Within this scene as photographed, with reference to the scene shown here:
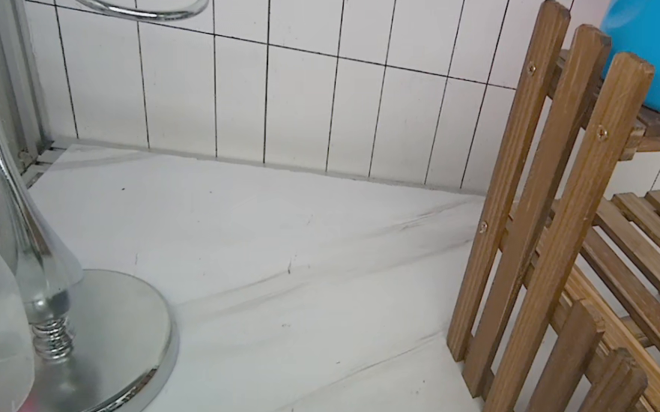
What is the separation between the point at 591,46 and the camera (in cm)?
23.5

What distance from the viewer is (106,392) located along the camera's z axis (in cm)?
39.9

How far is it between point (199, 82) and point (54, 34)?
0.130 m

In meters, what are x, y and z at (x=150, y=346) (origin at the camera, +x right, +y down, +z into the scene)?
(-0.128, 0.099, 0.431)

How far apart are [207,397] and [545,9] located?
34.1cm

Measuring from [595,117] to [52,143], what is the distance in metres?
0.575

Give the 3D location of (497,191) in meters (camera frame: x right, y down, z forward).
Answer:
(0.117, -0.009, 0.335)

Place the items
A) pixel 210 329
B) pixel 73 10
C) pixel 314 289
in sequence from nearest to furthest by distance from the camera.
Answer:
1. pixel 210 329
2. pixel 314 289
3. pixel 73 10

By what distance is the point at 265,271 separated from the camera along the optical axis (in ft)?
1.636

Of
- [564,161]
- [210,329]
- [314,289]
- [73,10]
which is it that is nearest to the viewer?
[564,161]

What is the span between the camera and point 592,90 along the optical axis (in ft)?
0.797

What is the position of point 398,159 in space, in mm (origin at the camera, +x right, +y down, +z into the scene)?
(92, -55, 640)

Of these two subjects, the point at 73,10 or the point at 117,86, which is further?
the point at 117,86

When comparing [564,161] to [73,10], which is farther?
[73,10]

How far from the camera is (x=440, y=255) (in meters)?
0.530

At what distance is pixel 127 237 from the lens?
1.708 feet

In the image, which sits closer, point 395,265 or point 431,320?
point 431,320

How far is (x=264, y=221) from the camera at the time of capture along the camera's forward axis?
0.547 m

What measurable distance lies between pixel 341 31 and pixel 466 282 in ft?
0.972

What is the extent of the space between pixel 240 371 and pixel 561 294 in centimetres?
25.0

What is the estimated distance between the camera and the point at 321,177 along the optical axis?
0.610m

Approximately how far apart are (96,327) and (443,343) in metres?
0.275

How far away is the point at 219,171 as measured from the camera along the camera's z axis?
23.61 inches
